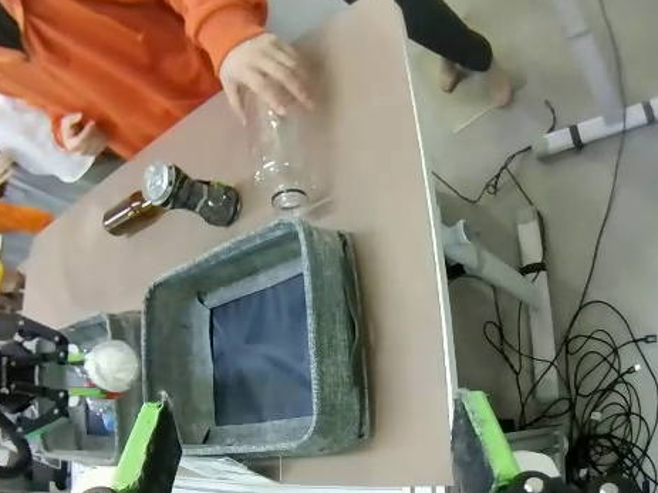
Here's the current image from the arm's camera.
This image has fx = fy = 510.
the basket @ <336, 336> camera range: 474 millimetres
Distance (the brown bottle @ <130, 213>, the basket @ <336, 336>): 517 millimetres
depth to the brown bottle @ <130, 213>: 833 millimetres
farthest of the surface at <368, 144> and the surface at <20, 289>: The surface at <20, 289>
